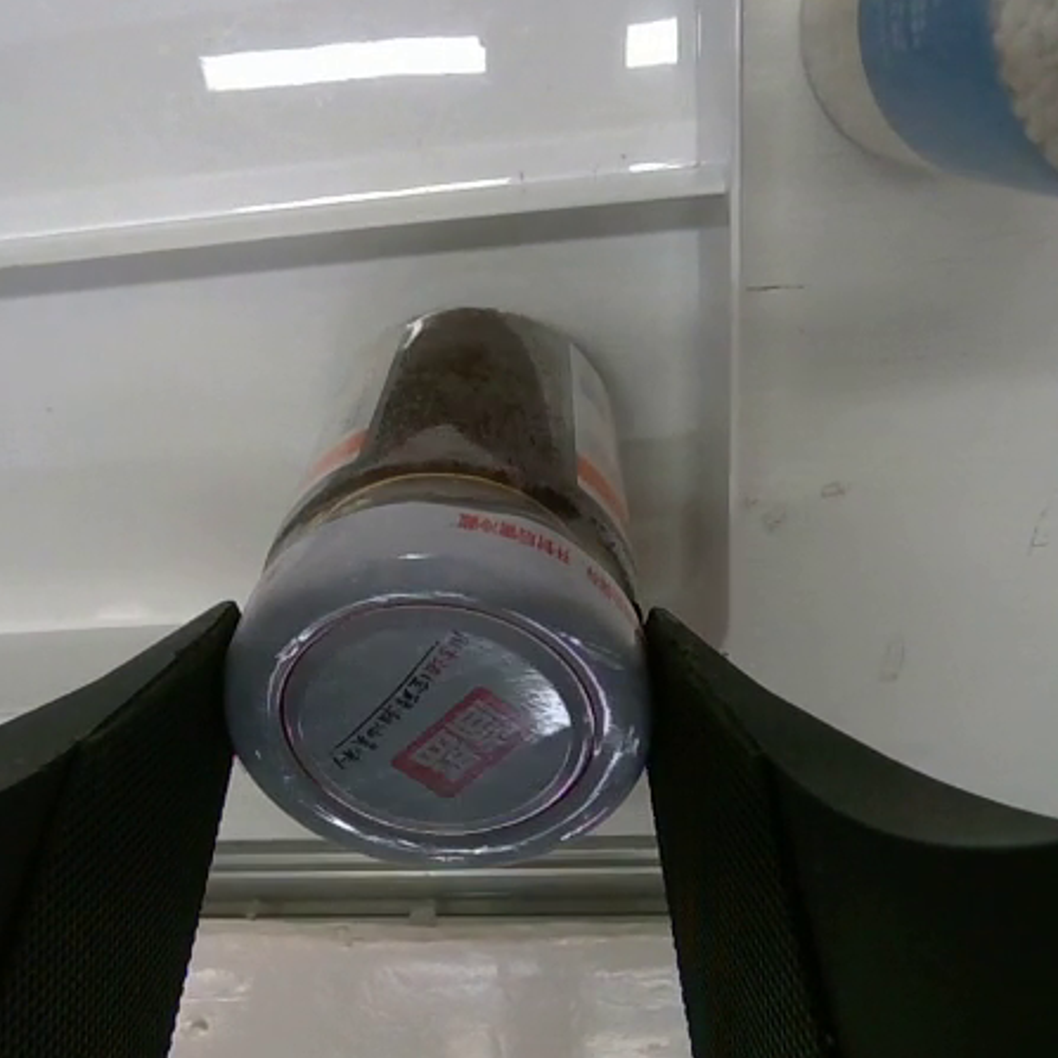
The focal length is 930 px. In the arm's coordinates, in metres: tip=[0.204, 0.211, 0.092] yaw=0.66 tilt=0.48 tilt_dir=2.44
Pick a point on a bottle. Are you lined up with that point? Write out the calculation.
Bottle: pixel (439, 678)
Spot straight below the gripper: (444, 630)
Gap right in the image: about 0.004 m
Gap up in the image: about 0.013 m (measured in the arm's xy plane; from this camera angle, the point appears below the landing spot)
Image right, in the arm's axes = (cos(yaw), sin(yaw)) = (cos(0.66), sin(0.66)) = (0.790, 0.613)
Image up, in the arm's axes = (-sin(yaw), cos(yaw)) = (-0.613, 0.790)
Move = gap right * image right + gap up * image up = 0.004 * (0.790, 0.613) + 0.013 * (-0.613, 0.790) = (-0.005, 0.013) m
Target = tip + move = (0.204, 0.211) + (-0.005, 0.013) = (0.199, 0.224) m
Length of the move = sqrt((-0.005)^2 + 0.013^2) = 0.014 m
Lined up (within 0.02 m)? 0.014 < 0.02, so yes
